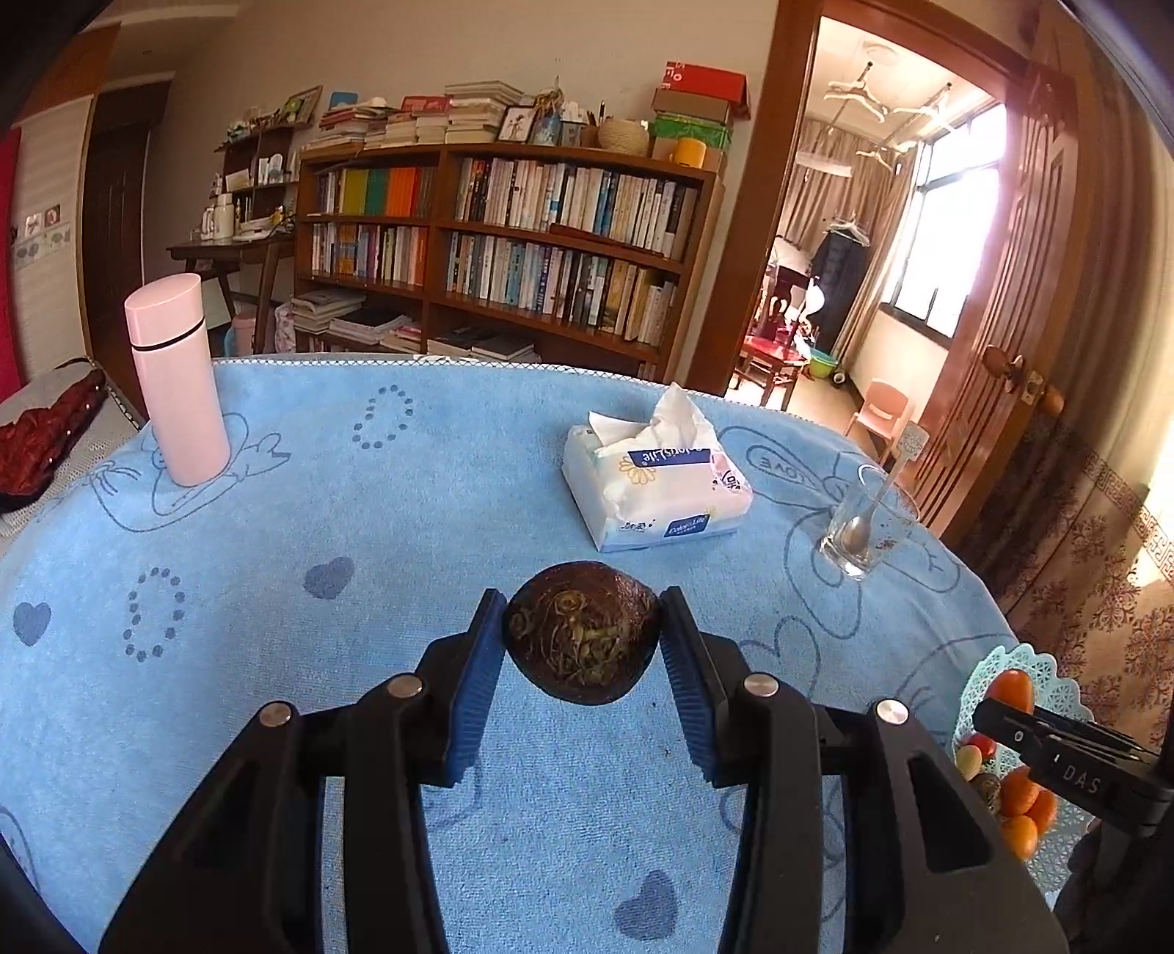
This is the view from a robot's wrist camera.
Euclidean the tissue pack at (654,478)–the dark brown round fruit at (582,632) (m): 0.210
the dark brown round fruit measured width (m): 0.039
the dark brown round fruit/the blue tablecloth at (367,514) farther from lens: blue tablecloth
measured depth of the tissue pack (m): 0.303
